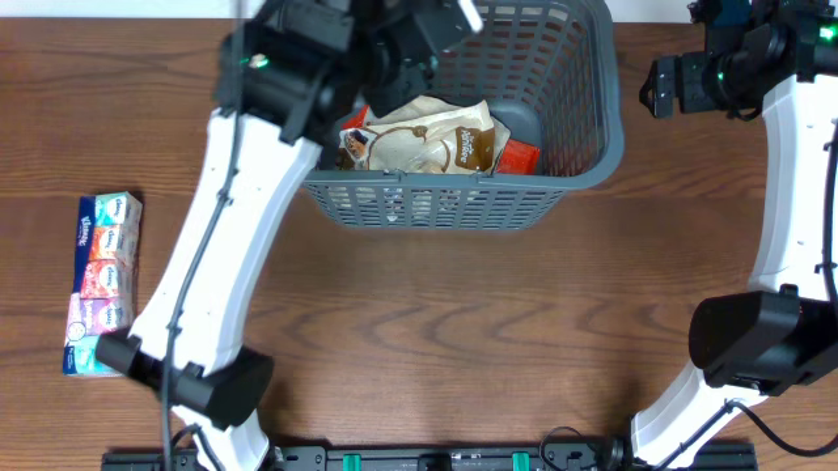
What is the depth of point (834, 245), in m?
0.449
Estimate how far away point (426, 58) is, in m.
0.554
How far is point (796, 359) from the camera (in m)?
0.492
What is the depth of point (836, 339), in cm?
47.3
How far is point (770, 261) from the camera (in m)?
0.472
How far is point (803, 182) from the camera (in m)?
0.460
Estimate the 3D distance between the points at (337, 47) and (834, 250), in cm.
39.9
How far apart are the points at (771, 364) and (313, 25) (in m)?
0.454
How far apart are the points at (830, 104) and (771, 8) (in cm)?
13.7
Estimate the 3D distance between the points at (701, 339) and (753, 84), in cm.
24.8
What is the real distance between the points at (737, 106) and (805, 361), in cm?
30.1
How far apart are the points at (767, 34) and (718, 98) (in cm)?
15.6
